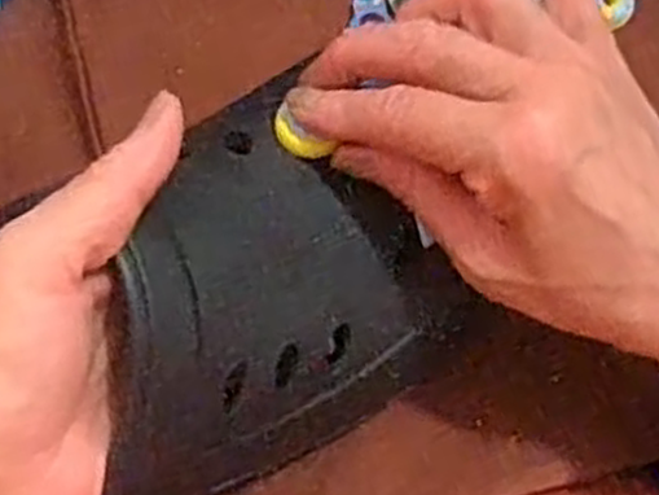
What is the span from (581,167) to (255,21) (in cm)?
18.4

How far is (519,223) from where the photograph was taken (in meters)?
0.28

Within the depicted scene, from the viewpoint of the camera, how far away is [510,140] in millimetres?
267

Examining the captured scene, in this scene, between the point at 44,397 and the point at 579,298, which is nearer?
the point at 44,397

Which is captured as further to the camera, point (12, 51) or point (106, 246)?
point (12, 51)

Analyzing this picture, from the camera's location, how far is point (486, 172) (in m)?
0.27

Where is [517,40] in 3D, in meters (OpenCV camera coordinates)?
(0.054, -0.059, 0.291)

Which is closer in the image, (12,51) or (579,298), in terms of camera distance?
(579,298)

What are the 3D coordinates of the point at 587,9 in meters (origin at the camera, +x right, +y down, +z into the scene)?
(0.078, -0.072, 0.307)

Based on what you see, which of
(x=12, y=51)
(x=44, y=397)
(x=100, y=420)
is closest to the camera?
(x=44, y=397)

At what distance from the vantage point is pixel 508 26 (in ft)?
0.96

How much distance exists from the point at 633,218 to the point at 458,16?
78 mm

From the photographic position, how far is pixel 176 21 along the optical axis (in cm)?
40.5

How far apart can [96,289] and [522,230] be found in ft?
0.38

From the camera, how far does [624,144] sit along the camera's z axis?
27.4 cm

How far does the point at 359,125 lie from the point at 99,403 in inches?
4.24

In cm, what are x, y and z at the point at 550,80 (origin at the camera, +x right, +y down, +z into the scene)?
(6.0, -4.5, 27.5)

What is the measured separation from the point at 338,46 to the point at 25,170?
0.15 m

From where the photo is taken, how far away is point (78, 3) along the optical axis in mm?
403

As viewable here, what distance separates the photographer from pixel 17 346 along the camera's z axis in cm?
24.9

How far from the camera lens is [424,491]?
1.196 feet

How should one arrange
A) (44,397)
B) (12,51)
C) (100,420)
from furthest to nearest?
1. (12,51)
2. (100,420)
3. (44,397)

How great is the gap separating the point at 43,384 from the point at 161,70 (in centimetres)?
17.7
